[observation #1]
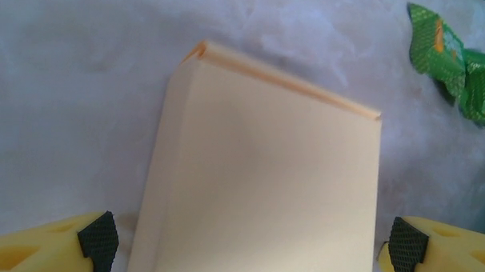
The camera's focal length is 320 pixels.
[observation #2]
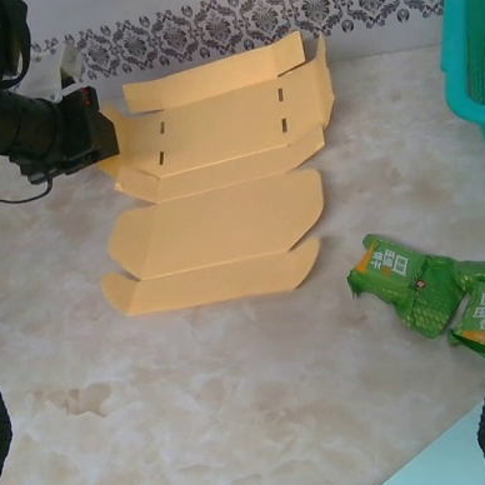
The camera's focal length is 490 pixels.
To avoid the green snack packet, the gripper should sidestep left.
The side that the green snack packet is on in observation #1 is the right.
